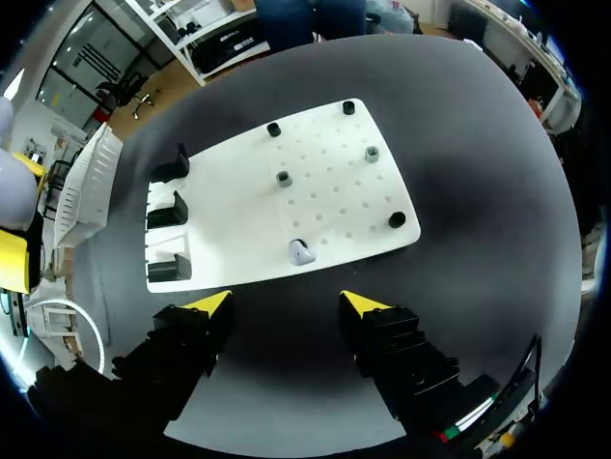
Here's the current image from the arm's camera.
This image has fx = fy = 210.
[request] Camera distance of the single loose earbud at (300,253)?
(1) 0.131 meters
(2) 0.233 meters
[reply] (1)
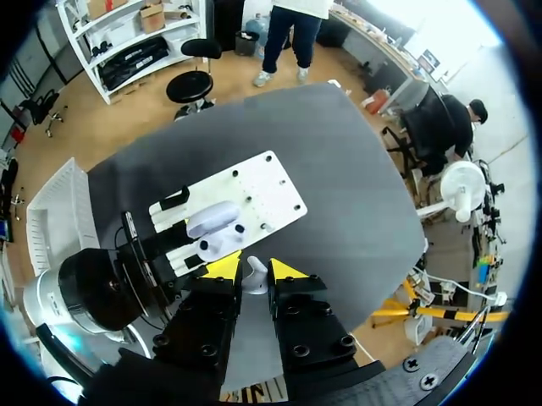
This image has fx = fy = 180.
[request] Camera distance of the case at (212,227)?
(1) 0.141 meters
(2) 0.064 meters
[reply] (1)
